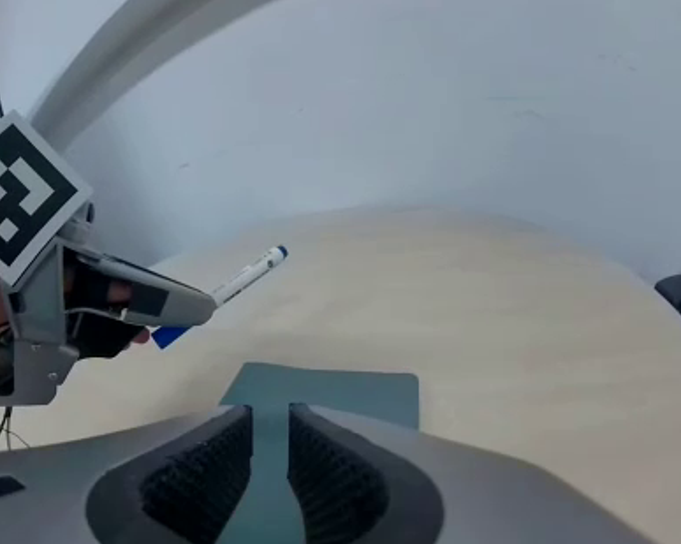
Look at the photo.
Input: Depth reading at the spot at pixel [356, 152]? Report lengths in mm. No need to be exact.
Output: 702 mm.
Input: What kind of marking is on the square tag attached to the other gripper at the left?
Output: It has a black-and-white blocky pattern, like a fiducial marker.
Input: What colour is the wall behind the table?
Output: White or pale bluish-grey
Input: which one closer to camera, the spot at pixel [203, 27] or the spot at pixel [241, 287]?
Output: The spot at pixel [241, 287].
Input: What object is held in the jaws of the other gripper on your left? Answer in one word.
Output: Marker
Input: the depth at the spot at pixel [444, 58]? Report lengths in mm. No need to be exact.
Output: 555 mm.
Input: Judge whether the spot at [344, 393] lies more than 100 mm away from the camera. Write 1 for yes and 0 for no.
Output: 1
